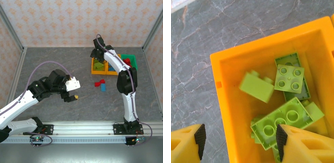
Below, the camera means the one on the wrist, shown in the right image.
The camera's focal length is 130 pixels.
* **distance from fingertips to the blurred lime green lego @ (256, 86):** 56mm
